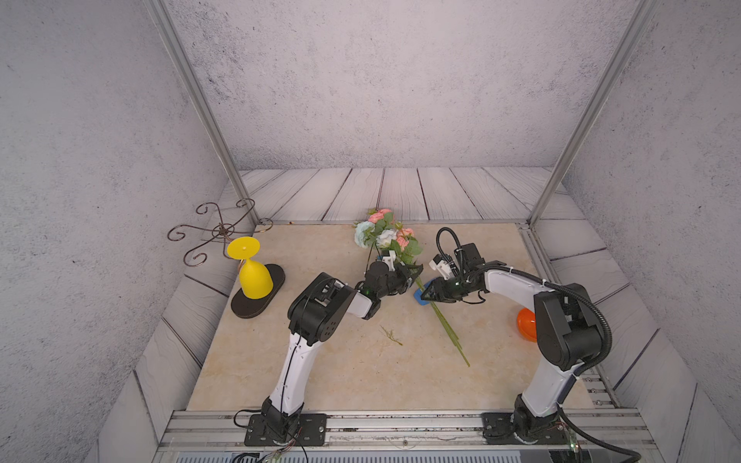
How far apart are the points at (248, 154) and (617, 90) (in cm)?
116.6
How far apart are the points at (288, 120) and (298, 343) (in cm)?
71.1
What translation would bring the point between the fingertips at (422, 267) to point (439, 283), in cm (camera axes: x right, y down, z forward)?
2.8, 3.5, -13.0
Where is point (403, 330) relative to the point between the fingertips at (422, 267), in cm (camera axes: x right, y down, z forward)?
-6.6, 19.7, -3.8
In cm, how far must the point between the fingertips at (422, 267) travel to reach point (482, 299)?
23.5
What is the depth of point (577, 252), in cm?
100.6
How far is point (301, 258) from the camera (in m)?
1.127
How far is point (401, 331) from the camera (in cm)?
92.5
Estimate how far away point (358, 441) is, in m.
0.736
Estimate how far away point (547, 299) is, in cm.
50.9
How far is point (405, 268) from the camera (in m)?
0.927
